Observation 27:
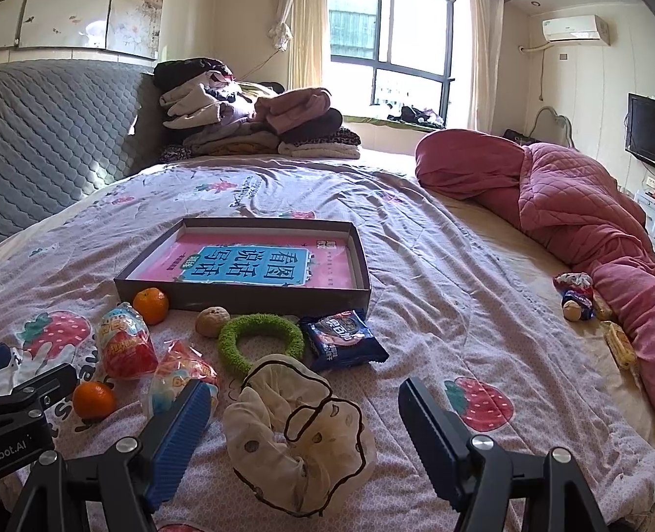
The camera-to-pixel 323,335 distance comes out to 0.253 m.
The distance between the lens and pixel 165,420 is 0.074 m.
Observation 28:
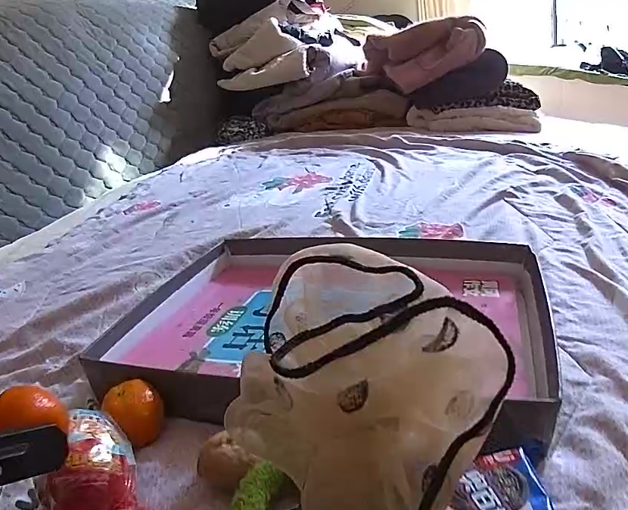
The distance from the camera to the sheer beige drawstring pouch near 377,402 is 0.083 m.
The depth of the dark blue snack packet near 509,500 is 0.150 m.
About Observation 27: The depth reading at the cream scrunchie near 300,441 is 0.162 m.
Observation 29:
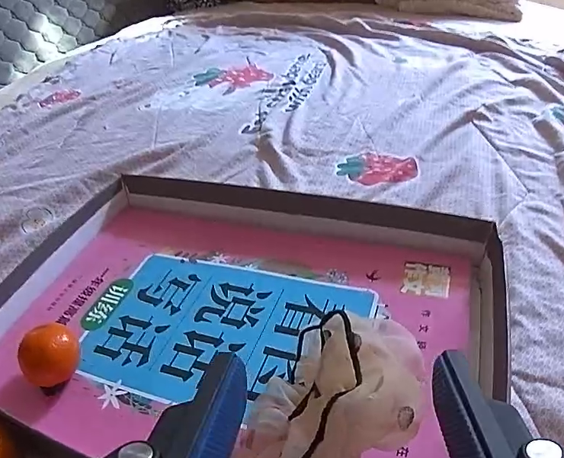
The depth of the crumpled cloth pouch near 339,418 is 0.131 m.
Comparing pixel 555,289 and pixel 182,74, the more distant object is pixel 182,74.
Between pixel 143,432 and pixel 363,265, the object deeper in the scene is pixel 363,265.
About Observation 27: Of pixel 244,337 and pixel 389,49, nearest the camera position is pixel 244,337.
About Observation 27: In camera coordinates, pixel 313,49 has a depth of 2.235 m.
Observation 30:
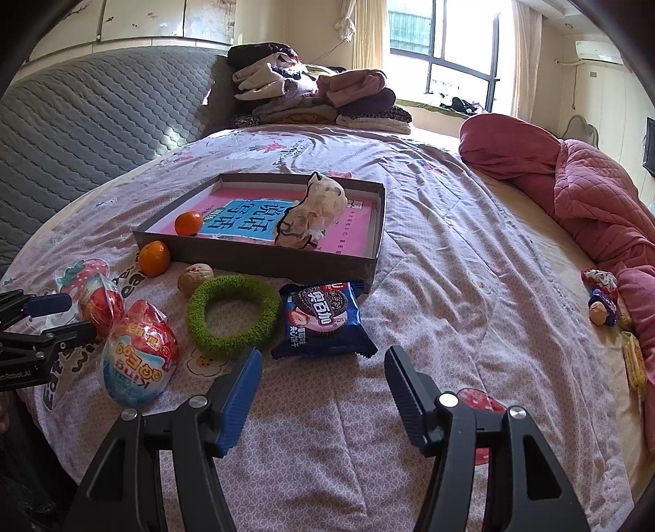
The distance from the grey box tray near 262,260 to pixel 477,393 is 0.216 m.
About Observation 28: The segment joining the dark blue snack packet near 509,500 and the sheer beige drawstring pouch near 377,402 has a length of 0.114 m.
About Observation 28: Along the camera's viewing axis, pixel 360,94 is 1.385 m out.
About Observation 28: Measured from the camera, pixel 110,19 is 1.096 m away.
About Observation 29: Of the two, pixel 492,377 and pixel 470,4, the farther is pixel 470,4.
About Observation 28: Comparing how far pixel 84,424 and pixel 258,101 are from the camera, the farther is pixel 258,101.
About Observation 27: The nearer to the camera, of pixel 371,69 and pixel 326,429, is pixel 326,429.
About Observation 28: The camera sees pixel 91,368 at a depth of 0.287 m.
